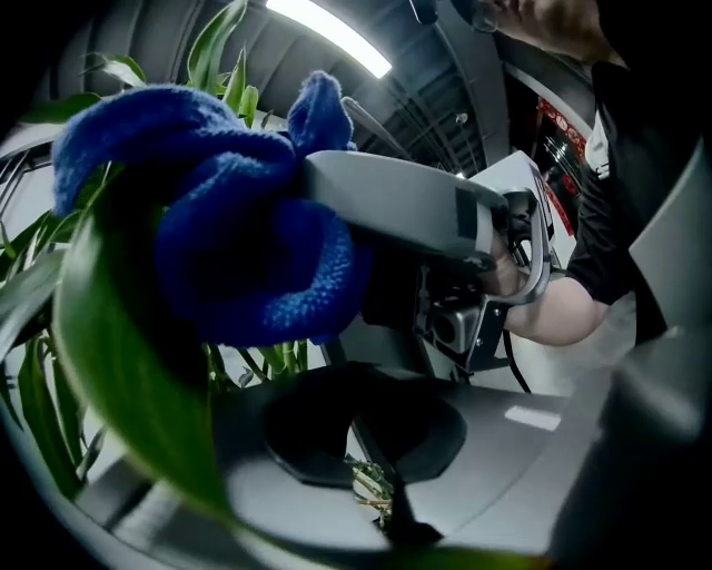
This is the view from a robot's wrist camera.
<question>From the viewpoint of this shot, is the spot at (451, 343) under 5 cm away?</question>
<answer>Nope</answer>
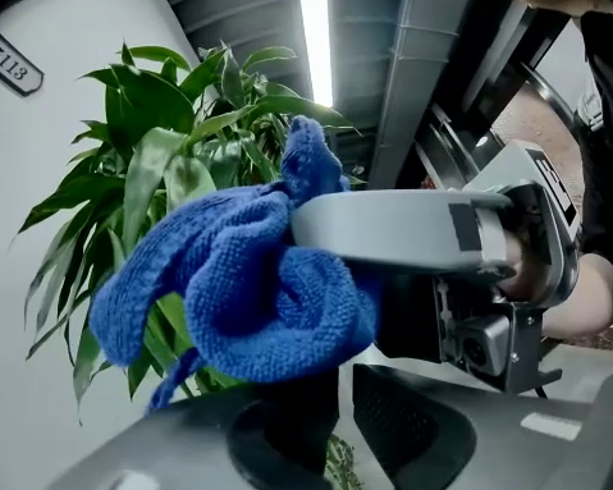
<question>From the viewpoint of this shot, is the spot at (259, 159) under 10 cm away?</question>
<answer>Nope</answer>
